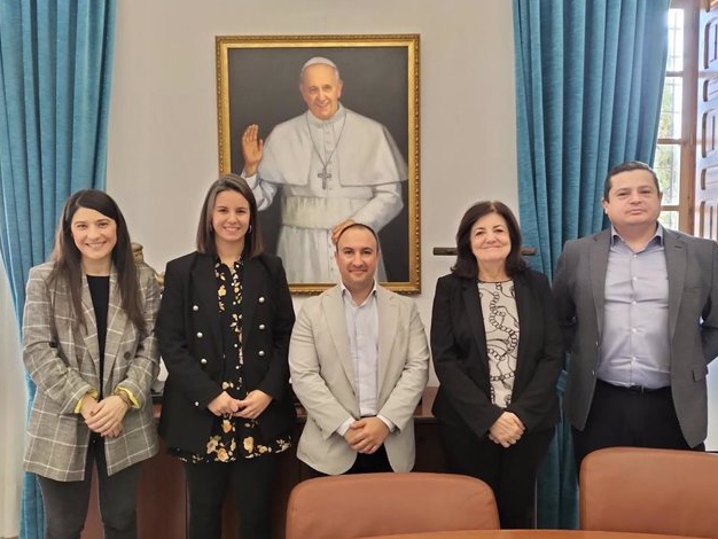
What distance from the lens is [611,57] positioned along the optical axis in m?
2.72

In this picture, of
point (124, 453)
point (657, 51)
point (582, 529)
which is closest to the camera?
point (582, 529)

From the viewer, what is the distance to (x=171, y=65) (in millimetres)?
2920

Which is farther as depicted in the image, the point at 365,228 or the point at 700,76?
the point at 700,76

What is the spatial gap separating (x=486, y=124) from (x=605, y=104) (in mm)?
512

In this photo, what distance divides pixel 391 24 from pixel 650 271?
159 centimetres

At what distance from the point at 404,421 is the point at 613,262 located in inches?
34.3

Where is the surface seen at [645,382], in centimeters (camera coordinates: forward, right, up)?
(207, 93, -37)

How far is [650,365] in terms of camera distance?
205 cm

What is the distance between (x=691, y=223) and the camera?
3196mm

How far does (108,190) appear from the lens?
2975 millimetres

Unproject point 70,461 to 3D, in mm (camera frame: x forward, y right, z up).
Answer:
(1948, -866, -577)

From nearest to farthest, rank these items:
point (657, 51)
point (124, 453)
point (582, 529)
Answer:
point (582, 529), point (124, 453), point (657, 51)

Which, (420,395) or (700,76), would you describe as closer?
(420,395)

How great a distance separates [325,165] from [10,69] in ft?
4.65

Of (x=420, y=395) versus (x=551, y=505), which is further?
(x=551, y=505)

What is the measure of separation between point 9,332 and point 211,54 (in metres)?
1.56

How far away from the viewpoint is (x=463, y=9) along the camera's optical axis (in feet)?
9.42

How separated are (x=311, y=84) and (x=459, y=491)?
2.03 m

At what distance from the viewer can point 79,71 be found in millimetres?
2795

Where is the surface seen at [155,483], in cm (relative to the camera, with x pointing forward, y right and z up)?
(248, -78, -82)

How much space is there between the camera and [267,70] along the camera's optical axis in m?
2.87

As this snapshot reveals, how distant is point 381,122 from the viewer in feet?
9.41
